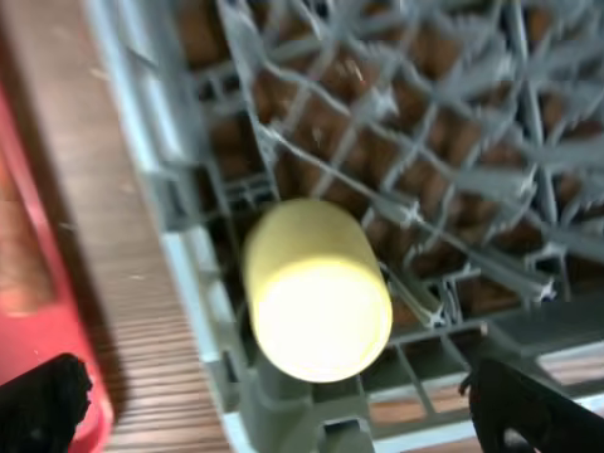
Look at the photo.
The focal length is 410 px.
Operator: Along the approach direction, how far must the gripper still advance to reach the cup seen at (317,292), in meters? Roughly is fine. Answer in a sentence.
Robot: Projected onto the approach axis, the distance from the fingertips to the cup seen at (317,292) comes to 0.06 meters.
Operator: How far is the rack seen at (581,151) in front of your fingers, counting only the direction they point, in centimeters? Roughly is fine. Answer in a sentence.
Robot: The approach depth from the fingertips to the rack seen at (581,151) is about 18 centimeters.
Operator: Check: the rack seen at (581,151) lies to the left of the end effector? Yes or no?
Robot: No.
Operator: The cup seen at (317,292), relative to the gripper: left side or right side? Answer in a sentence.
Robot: The cup seen at (317,292) is positioned to the gripper's right.
